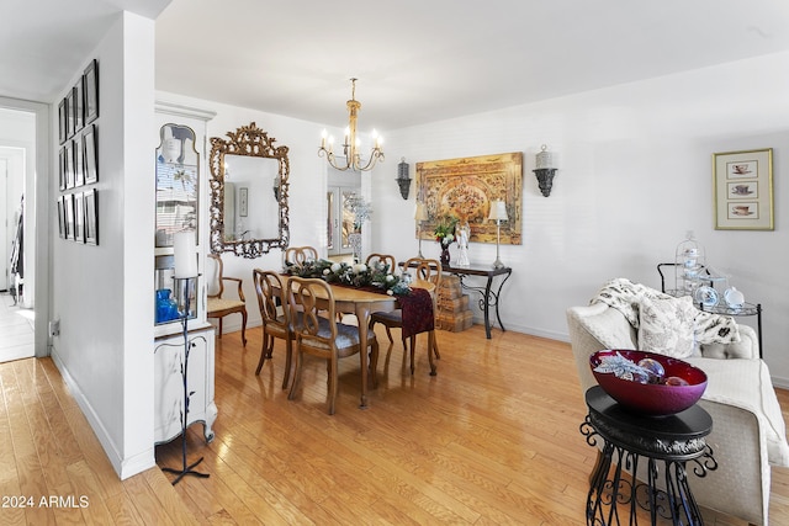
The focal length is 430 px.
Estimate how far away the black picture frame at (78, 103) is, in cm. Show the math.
Edge pixels: (78, 78), (79, 129)
True size ≈ 32.1 cm
Size in pixels = √((79 − 78)² + (129 − 78)²) = 51 px
Distance from the camera = focal length × true size ÷ size in pixels = 430 × 32.1 ÷ 51 = 270.6 cm
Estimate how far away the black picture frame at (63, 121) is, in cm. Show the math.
Edge pixels: (62, 99), (62, 144)
True size ≈ 33.7 cm
Size in pixels = 144 − 99 = 45 px
Distance from the camera = focal length × true size ÷ size in pixels = 430 × 33.7 ÷ 45 = 322.0 cm
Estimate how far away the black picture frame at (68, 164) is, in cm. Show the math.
Edge pixels: (68, 141), (70, 188)
True size ≈ 32.4 cm
Size in pixels = √((70 − 68)² + (188 − 141)²) = 47 px
Distance from the camera = focal length × true size ÷ size in pixels = 430 × 32.4 ÷ 47 = 296.4 cm
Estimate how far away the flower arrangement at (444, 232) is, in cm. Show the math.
Edge pixels: (446, 214), (446, 246)
True size ≈ 37.6 cm
Size in pixels = 246 − 214 = 32 px
Distance from the camera = focal length × true size ÷ size in pixels = 430 × 37.6 ÷ 32 = 505.2 cm
